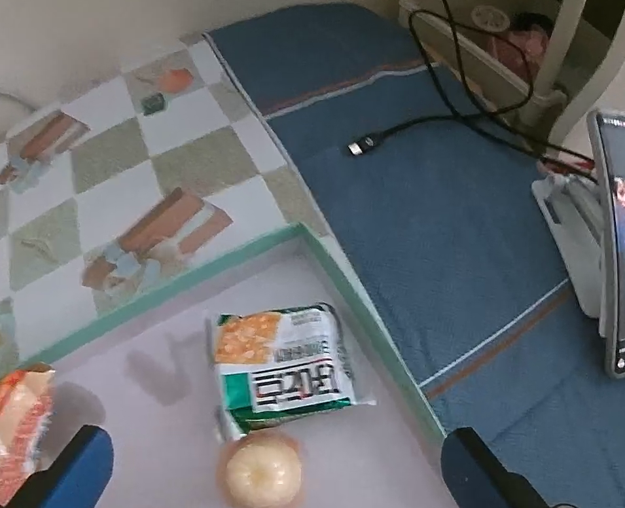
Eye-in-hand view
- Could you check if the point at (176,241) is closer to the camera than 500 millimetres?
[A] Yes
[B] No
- [A] Yes
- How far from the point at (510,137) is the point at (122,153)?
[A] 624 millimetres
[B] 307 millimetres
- [B] 307 millimetres
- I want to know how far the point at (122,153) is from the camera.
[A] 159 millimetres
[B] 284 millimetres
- [B] 284 millimetres
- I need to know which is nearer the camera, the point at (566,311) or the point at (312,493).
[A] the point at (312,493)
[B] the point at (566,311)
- [A] the point at (312,493)
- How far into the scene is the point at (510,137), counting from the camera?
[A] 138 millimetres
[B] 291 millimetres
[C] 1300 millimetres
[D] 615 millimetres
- [B] 291 millimetres
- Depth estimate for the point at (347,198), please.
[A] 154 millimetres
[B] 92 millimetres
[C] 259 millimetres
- [C] 259 millimetres
